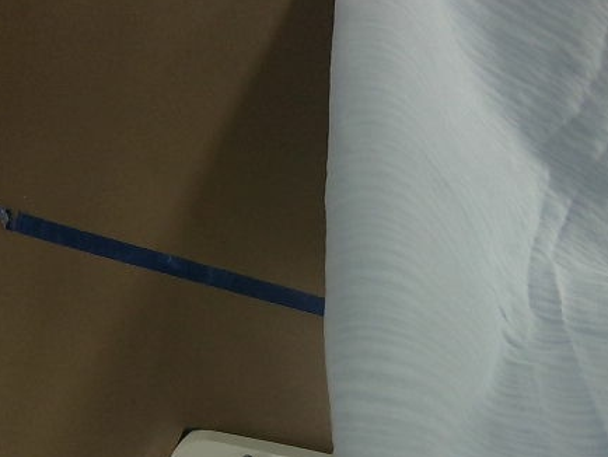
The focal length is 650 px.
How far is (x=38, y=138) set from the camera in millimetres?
315

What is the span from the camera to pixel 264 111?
32.5 cm

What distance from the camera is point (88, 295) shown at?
32.5 cm

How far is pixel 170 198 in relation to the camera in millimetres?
326

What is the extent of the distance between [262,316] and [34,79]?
158mm

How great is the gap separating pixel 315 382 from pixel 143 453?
98mm

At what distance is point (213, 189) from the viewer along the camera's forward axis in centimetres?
32.8

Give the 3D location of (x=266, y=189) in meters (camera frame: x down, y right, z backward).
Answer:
(-0.019, -0.019, -0.331)

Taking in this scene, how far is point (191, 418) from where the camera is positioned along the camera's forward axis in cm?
34.1

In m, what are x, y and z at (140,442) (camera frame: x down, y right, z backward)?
(0.112, -0.085, -0.340)

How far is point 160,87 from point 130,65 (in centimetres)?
1.7

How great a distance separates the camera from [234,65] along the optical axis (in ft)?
1.05

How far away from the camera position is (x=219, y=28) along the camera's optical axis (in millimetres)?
318

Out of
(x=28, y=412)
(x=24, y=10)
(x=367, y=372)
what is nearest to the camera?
(x=367, y=372)

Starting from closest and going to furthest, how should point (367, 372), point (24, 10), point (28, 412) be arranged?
point (367, 372)
point (24, 10)
point (28, 412)

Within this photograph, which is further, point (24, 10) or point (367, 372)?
point (24, 10)

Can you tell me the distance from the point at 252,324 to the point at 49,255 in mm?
105

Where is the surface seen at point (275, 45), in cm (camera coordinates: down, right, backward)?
(-8.9, -1.4, -32.1)

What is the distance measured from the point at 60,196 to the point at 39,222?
0.051ft

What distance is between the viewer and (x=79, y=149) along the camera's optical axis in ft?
1.04

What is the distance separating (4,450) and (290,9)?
10.33 inches

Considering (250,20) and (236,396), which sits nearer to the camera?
(250,20)
